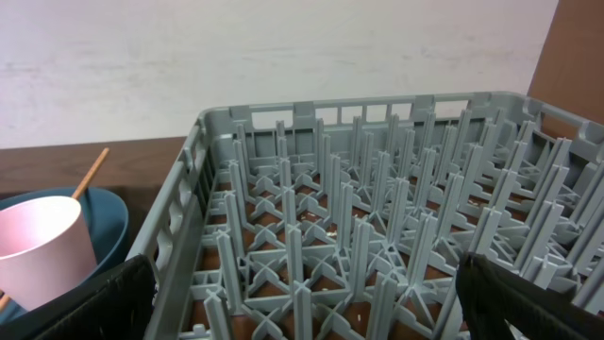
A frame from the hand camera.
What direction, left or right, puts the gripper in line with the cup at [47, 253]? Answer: left
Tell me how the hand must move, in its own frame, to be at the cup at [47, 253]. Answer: left 18.9 centimeters / down 8.1 centimeters / forward 10.7 centimeters
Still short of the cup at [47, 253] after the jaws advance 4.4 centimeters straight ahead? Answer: yes
